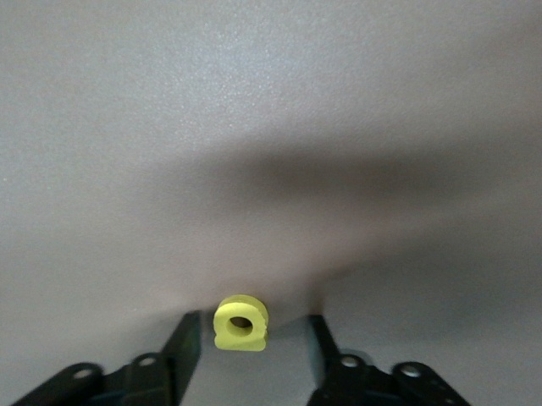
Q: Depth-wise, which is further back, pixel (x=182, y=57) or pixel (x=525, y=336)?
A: Pixel (x=525, y=336) is further.
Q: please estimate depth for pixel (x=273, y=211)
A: 13.9 cm or so.
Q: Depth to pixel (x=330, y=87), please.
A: Approximately 12.6 cm.
